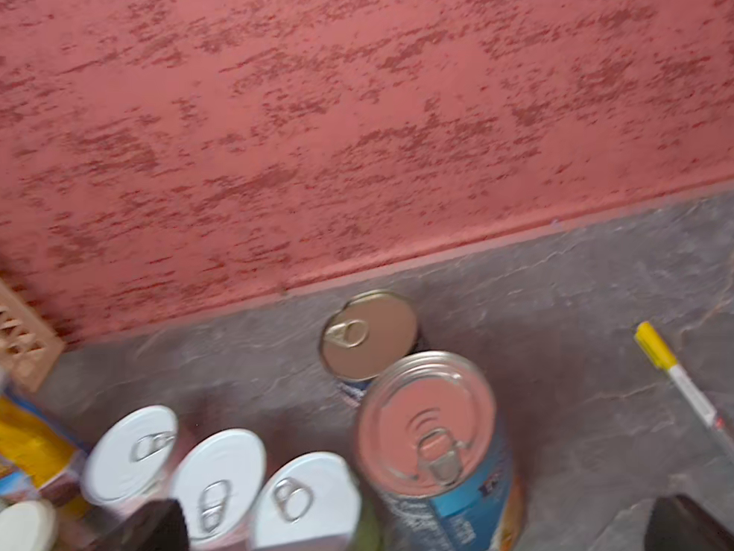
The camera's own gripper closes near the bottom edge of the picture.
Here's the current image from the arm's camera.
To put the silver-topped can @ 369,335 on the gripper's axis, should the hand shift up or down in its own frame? In gripper coordinates, the vertical direction toward the silver-topped can @ 369,335 is down.
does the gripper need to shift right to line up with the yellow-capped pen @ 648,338 yes
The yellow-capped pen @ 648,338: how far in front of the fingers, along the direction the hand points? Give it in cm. Roughly 26.3 cm ahead of the tips.
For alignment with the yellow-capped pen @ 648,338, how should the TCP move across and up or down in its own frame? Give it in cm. It's 18.7 cm right and 15.1 cm down in the gripper's frame.
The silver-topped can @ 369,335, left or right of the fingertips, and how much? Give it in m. It comes to 0.029 m left.
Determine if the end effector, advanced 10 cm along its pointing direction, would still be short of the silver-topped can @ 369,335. yes
